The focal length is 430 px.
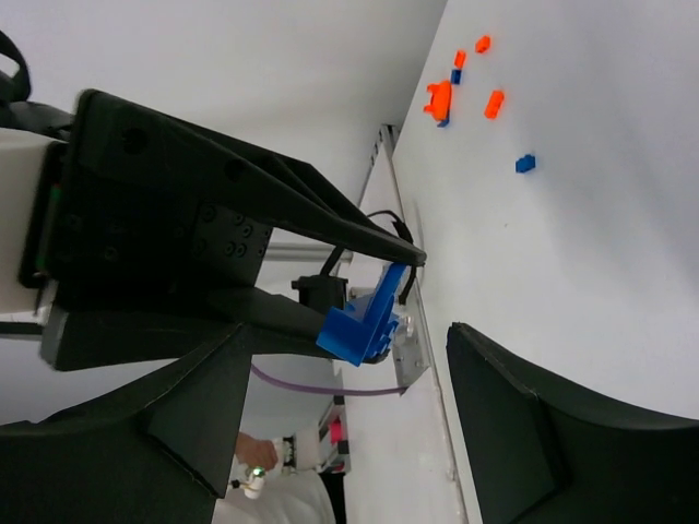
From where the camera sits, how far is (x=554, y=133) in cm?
31.9

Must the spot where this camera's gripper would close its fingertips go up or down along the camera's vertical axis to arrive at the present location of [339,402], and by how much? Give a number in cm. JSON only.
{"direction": "down", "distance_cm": 29.8}

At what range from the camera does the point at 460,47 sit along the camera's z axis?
474mm

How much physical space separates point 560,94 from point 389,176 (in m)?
0.400

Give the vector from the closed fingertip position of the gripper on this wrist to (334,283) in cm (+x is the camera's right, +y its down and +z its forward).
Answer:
(-2.6, -0.1, 40.5)

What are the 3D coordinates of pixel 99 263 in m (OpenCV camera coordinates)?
(-0.089, -0.001, 0.147)

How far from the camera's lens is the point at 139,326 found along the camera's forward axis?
0.147 meters

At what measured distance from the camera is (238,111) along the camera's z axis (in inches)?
28.02

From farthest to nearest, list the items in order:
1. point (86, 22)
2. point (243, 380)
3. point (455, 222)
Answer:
point (86, 22)
point (455, 222)
point (243, 380)

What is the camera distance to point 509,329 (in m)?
0.369

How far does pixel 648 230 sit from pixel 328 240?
19.2 centimetres

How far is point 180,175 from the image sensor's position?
5.45 inches

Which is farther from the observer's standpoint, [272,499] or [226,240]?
[272,499]

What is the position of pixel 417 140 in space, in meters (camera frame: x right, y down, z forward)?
(0.084, -0.178, 0.601)

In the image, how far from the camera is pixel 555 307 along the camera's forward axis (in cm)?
31.3

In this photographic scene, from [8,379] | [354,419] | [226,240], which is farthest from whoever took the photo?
[8,379]

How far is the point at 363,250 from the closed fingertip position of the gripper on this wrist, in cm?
3.3

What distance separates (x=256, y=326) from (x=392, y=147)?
61.4 centimetres

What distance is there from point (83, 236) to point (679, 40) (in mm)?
294

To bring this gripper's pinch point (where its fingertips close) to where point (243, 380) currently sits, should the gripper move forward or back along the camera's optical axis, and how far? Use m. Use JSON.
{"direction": "back", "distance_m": 0.022}

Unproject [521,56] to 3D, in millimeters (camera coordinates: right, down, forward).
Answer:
(139, -179, 362)

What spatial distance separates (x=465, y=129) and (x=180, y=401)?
0.440 metres

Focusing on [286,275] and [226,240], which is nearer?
[226,240]

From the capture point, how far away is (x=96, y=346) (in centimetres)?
14.1

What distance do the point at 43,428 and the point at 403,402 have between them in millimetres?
588

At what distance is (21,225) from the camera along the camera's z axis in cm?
13.9

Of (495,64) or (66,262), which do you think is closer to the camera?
(66,262)
